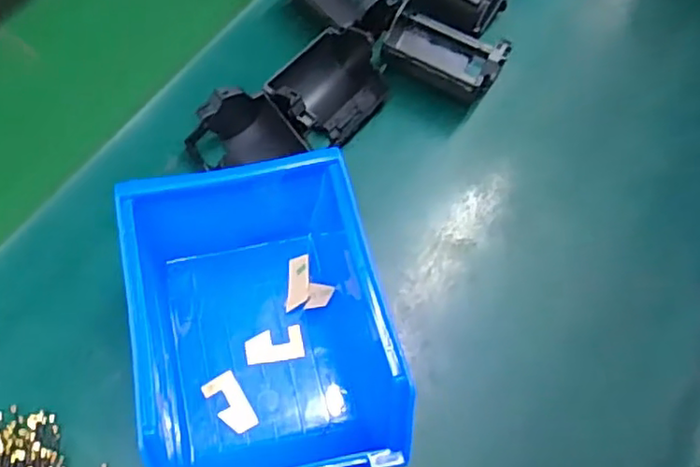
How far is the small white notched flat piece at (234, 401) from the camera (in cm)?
31.0
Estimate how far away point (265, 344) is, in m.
0.321
